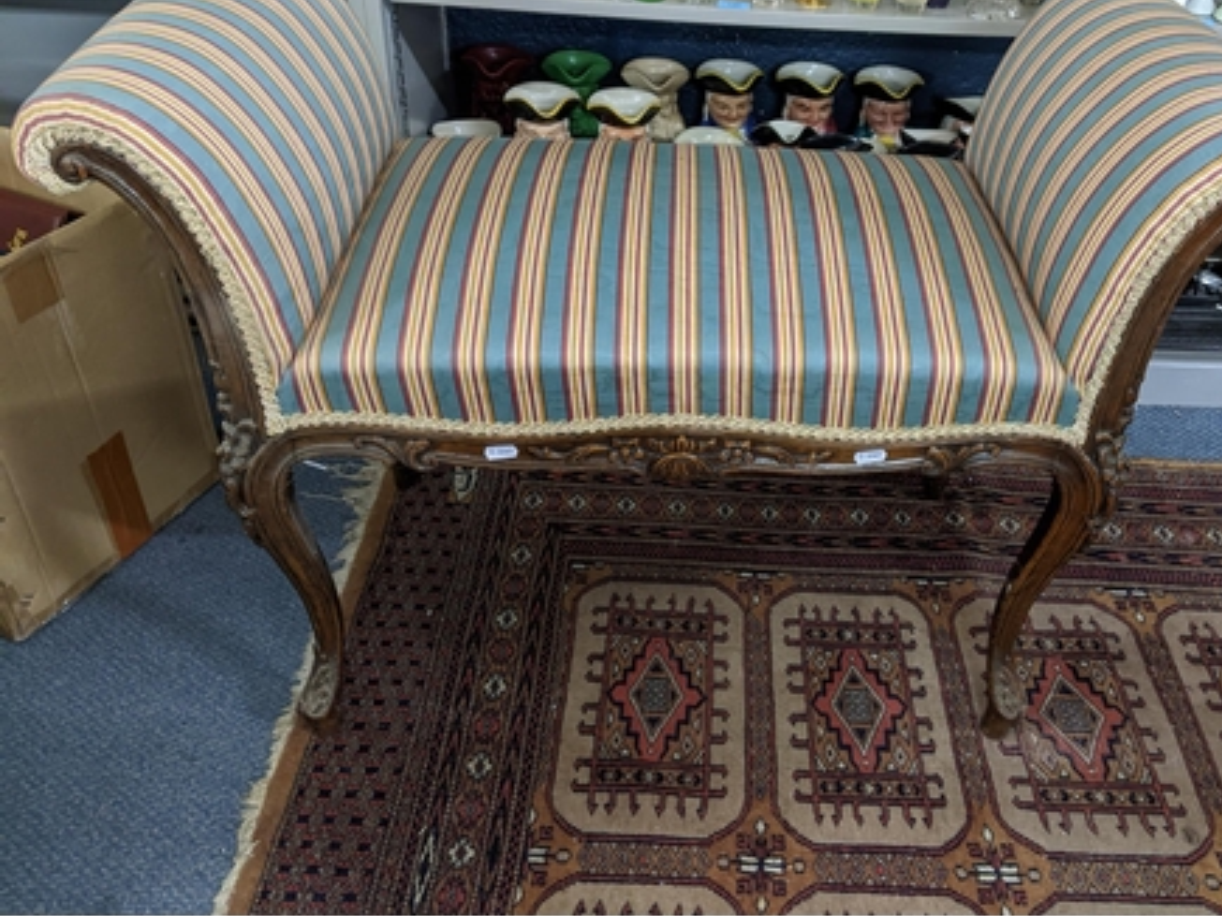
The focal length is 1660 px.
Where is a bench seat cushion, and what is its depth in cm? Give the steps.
Pixel: (672, 296)
Opposite edges: (335, 290), (1032, 307)
Size in the image = sqrt((1032 - 335)^2 + (307 - 290)^2) = 697 px
Real size ≈ 70.5 cm
Depth = focal length * real size / size in the image = 1660 * 70.5 / 697 = 167.9 cm
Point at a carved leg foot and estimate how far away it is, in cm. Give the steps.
Pixel: (1032, 583)
Opposite edges: (981, 729), (1082, 459)
Size in the image = sqrt((1082 - 981)^2 + (729 - 459)^2) = 288 px
Real size ≈ 30.3 cm
Depth = focal length * real size / size in the image = 1660 * 30.3 / 288 = 174.6 cm
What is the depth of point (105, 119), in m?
1.472
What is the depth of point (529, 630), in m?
1.962
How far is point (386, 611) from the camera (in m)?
1.978
